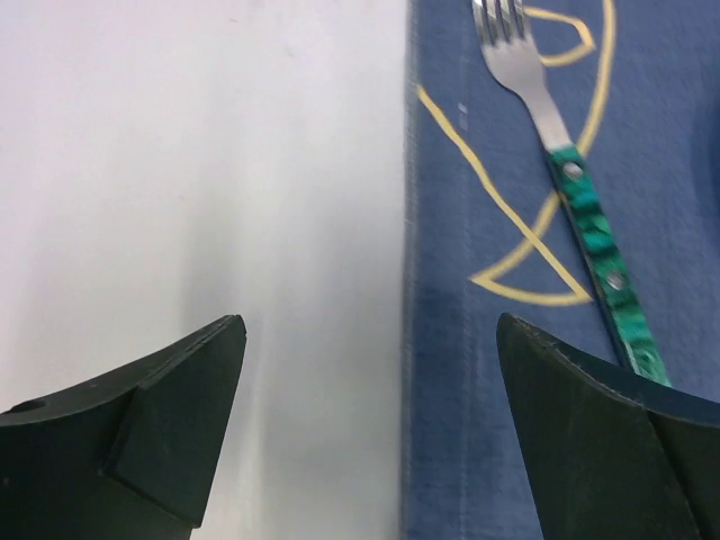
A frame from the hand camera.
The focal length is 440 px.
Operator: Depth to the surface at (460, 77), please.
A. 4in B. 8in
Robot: B. 8in
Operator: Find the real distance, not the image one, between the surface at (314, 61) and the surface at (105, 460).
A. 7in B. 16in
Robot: A. 7in
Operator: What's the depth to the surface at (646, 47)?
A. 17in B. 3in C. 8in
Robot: C. 8in
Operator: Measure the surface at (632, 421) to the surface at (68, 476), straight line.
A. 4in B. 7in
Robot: A. 4in
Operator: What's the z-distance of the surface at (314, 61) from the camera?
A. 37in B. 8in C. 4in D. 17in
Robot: B. 8in
